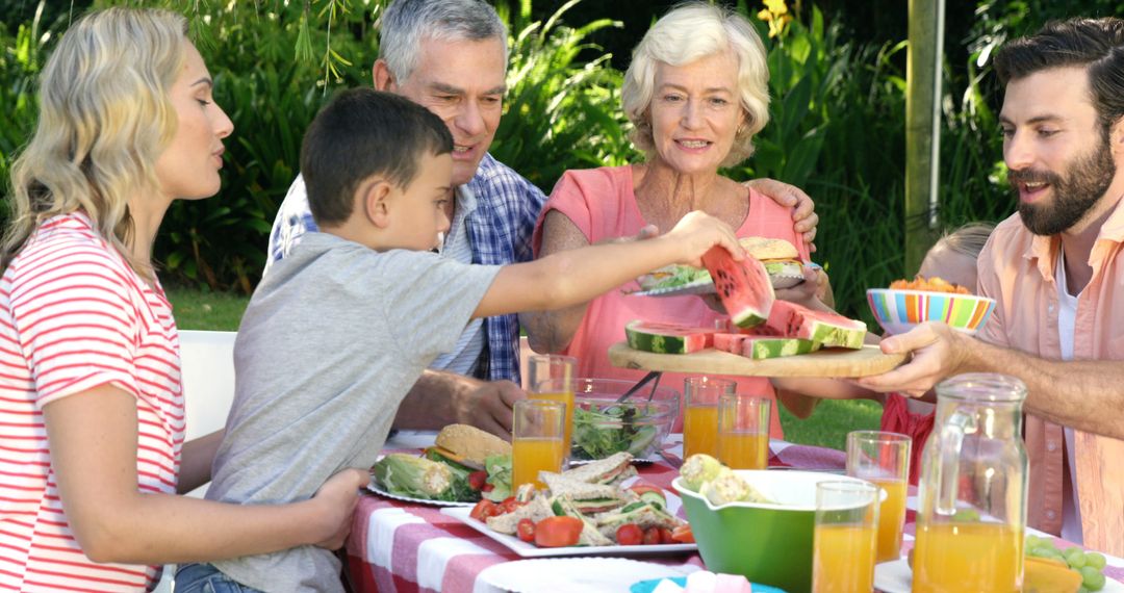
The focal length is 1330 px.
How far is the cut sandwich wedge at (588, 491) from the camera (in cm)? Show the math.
Opposite edges: (545, 489), (627, 500)
Physical size ≈ 16.1 cm
Apparent size = √((627 - 545)² + (500 - 489)²) = 83 px
Distance = focal length × physical size / apparent size = 1330 × 16.1 / 83 = 258.0 cm
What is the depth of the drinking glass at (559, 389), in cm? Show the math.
Opposite edges: (572, 358), (568, 449)
Physical size ≈ 21.4 cm
Apparent size = √((572 - 568)² + (449 - 358)²) = 91 px
Distance = focal length × physical size / apparent size = 1330 × 21.4 / 91 = 312.8 cm
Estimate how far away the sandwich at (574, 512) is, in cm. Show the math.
Opposite edges: (557, 497), (598, 546)
Physical size ≈ 12.0 cm
Apparent size = √((598 - 557)² + (546 - 497)²) = 64 px
Distance = focal length × physical size / apparent size = 1330 × 12.0 / 64 = 249.4 cm
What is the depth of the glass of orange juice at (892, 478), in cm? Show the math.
Opposite edges: (882, 431), (877, 562)
Physical size ≈ 23.6 cm
Apparent size = √((882 - 877)² + (562 - 431)²) = 131 px
Distance = focal length × physical size / apparent size = 1330 × 23.6 / 131 = 239.6 cm
